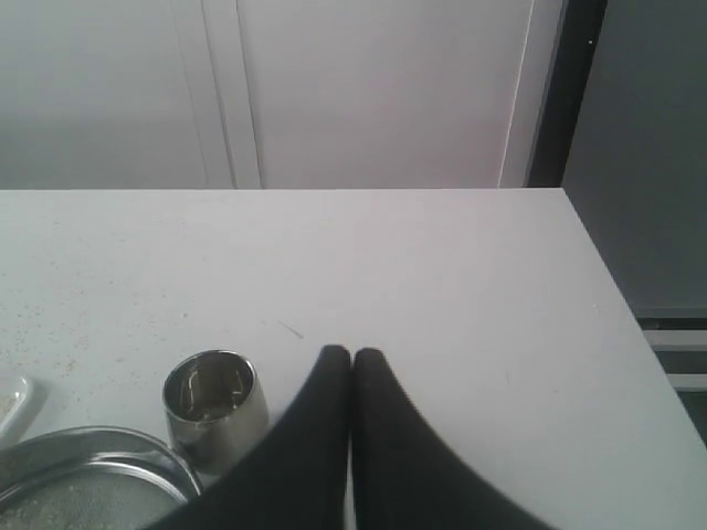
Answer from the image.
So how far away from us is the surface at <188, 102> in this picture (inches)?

Depth: 43.7 in.

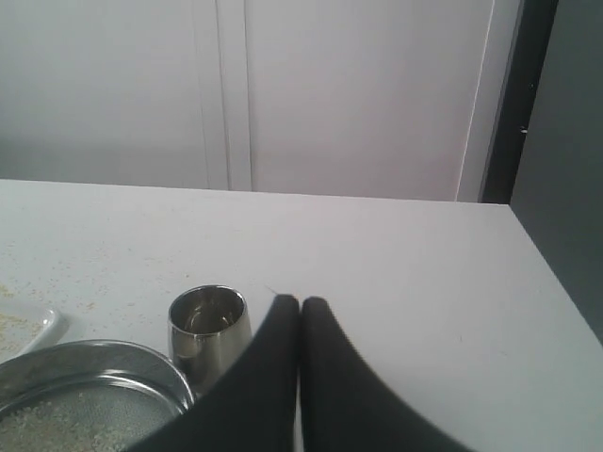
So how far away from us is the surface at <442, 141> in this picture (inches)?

Depth: 43.2 in.

